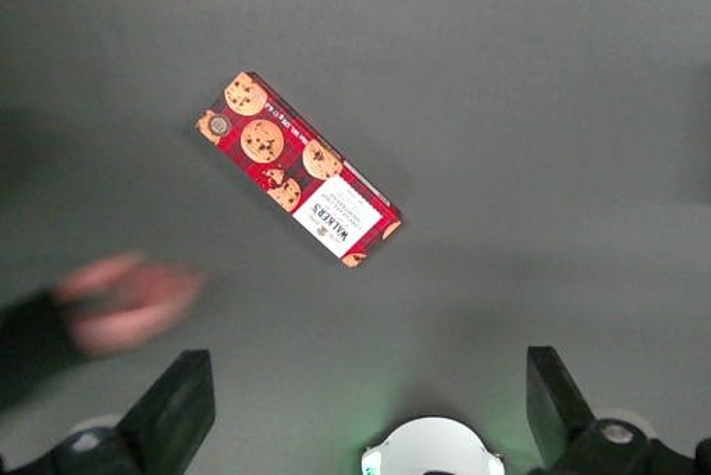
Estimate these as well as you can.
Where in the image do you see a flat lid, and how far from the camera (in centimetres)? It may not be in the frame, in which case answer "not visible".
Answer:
not visible
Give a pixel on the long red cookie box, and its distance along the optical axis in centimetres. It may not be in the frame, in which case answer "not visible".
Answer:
(297, 169), 58 cm
